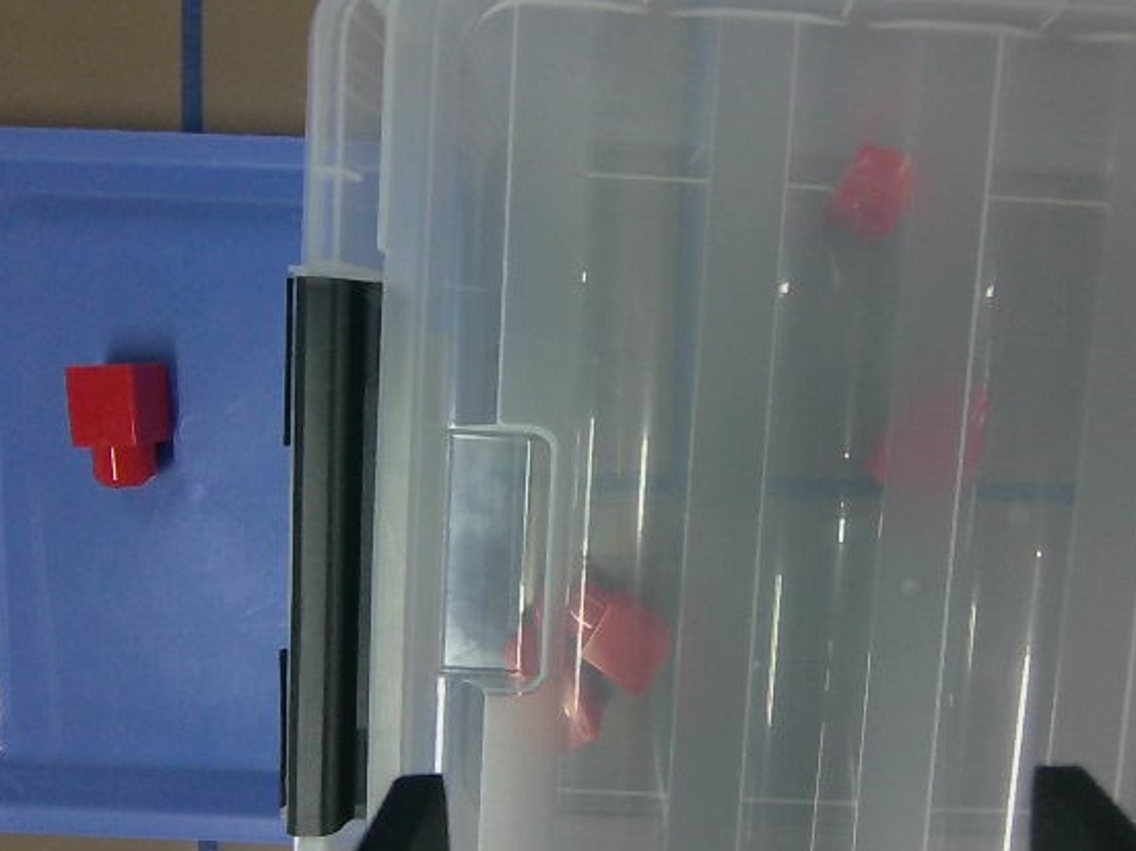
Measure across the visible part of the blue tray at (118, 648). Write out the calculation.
Actual size ≈ 33.8 cm
Edges: (133, 838), (148, 133)
Size in the image = √((148 − 133)² + (838 − 133)²) = 705 px
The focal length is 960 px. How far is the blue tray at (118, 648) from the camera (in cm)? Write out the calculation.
Distance from the camera = focal length × actual size ÷ size in the image = 960 × 33.8 ÷ 705 = 46.0 cm
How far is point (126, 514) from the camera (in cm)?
47.0
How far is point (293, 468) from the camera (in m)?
0.290
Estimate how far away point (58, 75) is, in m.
0.448
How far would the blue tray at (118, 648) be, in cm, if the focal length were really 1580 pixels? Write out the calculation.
Distance from the camera = focal length × actual size ÷ size in the image = 1580 × 33.8 ÷ 705 = 75.8 cm
